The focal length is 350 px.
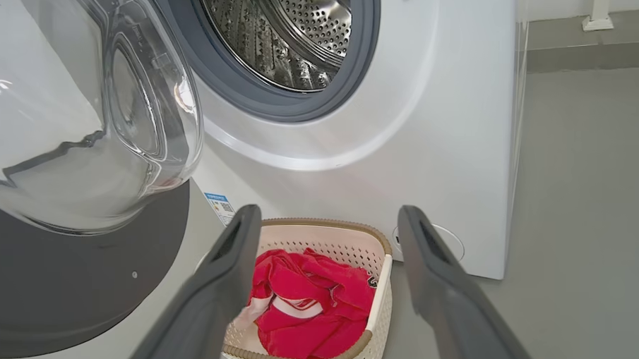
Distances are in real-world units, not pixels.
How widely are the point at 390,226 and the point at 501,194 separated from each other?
0.183 m

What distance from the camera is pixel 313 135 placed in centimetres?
54.8

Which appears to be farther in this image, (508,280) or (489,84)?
(508,280)

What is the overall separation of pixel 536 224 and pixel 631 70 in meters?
0.682

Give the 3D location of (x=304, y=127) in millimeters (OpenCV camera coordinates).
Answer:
(-24, -82, 546)

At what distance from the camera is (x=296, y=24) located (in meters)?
0.859

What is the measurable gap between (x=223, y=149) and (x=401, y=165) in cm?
33.2

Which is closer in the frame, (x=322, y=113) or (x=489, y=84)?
(x=489, y=84)

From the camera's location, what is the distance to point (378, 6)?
15.10 inches

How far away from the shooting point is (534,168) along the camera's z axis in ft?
2.490

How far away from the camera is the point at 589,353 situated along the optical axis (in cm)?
45.4

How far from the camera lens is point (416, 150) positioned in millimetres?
458

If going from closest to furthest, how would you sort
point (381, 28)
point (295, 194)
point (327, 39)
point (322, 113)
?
point (381, 28)
point (322, 113)
point (295, 194)
point (327, 39)

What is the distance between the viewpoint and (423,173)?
0.475 meters

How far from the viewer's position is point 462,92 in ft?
1.261

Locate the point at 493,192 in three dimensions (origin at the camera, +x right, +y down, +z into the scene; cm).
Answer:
(22.5, 1.7, 45.0)

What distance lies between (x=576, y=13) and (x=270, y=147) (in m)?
1.148

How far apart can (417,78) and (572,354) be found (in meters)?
0.428

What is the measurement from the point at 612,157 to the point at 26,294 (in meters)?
0.975

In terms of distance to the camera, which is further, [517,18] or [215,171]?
[215,171]

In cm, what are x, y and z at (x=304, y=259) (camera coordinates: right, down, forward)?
(-2.7, 13.6, 59.5)

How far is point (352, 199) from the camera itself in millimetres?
573

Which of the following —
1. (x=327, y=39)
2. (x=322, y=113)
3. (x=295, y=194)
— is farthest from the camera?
(x=327, y=39)
